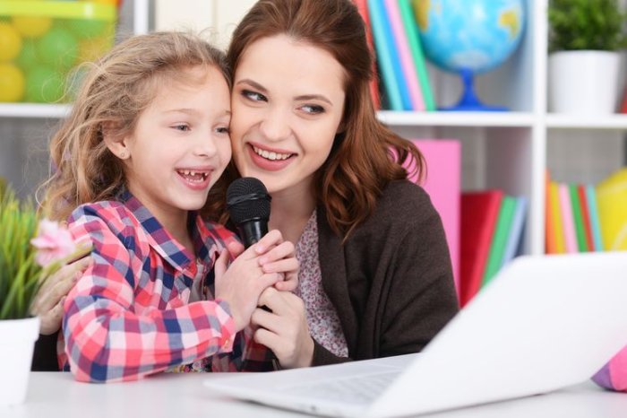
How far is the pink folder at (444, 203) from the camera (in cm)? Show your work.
Opposite edges: (456, 140), (456, 292)
Physical size ≈ 37.8 cm
Apparent size = 292 − 140 = 152 px
Focal length ≈ 900 px
Depth = focal length × physical size ÷ apparent size = 900 × 37.8 ÷ 152 = 223.8 cm
